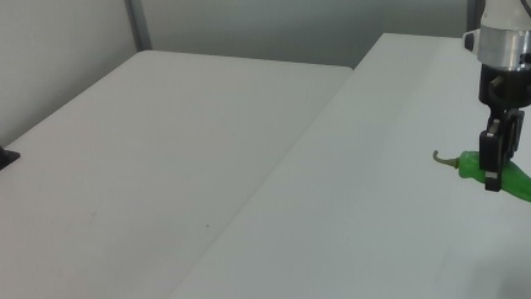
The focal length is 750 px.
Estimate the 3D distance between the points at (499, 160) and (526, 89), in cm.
10.0
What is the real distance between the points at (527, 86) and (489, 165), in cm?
11.6
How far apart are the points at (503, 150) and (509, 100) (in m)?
0.075
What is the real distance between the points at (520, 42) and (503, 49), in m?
0.023
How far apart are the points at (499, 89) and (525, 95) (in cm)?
3.6
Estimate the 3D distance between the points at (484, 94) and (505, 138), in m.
0.068
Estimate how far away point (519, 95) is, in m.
0.987
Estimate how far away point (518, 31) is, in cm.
94.2
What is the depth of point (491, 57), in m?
0.971
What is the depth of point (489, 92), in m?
0.998
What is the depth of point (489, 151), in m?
1.007
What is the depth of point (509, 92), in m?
0.985
